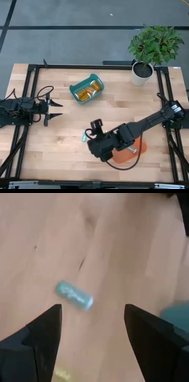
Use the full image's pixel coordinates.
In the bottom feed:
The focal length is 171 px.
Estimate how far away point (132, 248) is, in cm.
37.6
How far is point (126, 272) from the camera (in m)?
0.356
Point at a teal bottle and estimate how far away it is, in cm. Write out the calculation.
Position in the image: (74, 295)
Edge pixels: (56, 285), (91, 305)
Size in pixels = sqrt((91 - 56)**2 + (305 - 285)**2) = 40 px
True size ~ 7.4 cm
Depth = focal length * true size / size in pixels = 171 * 7.4 / 40 = 31.6 cm
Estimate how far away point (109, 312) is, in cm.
32.0
